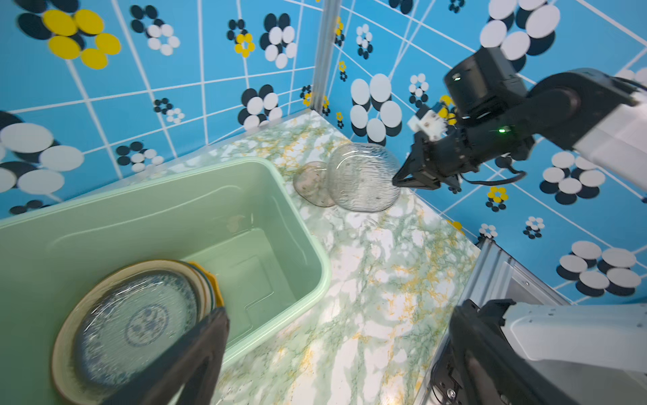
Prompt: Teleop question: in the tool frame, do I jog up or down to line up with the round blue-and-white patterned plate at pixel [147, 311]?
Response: Down

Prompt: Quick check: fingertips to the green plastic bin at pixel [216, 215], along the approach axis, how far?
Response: 30.3 centimetres

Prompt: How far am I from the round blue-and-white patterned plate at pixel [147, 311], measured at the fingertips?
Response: 41.9 centimetres

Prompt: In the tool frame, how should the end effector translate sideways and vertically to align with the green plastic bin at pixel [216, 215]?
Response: Left by 22.5 centimetres / down by 14.7 centimetres

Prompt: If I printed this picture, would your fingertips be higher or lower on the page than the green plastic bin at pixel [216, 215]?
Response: Lower

